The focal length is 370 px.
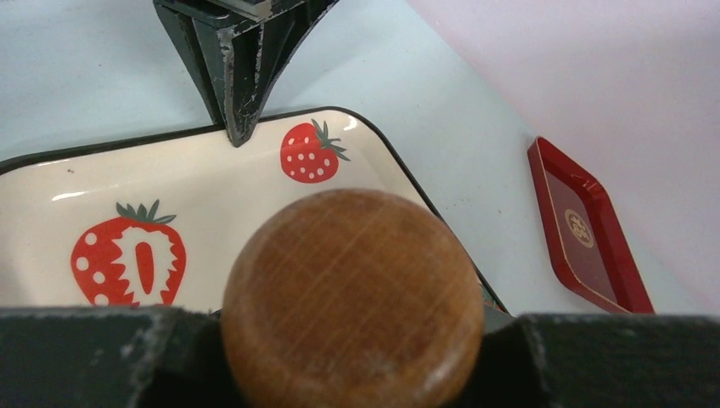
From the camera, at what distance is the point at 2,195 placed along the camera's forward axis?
0.148 m

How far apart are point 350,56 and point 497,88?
0.291m

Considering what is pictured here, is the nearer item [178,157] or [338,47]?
[178,157]

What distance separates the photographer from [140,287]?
0.553ft

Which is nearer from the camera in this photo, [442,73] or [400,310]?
[400,310]

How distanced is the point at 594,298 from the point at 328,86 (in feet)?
1.154

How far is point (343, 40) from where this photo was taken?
0.389 meters

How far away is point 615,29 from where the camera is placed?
1.518ft

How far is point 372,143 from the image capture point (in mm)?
308

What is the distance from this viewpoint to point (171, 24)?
18.4cm

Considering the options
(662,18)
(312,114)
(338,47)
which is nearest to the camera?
(312,114)

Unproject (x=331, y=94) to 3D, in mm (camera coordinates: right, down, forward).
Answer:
(-28, -100, 329)

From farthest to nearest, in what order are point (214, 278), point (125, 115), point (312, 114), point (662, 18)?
point (662, 18) → point (312, 114) → point (125, 115) → point (214, 278)

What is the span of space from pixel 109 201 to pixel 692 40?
2.017 ft

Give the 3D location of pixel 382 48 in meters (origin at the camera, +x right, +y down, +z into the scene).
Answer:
(0.023, -0.186, 0.429)

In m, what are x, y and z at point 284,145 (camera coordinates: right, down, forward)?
(-0.056, -0.043, 0.261)

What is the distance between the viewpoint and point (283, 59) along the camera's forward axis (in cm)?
21.6

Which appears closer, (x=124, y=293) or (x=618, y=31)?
(x=124, y=293)

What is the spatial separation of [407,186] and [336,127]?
7.6 cm

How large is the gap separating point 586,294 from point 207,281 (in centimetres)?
37.7

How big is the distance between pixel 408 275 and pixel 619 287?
0.503 meters

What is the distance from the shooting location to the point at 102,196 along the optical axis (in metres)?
0.177

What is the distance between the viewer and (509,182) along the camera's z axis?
1.428 feet
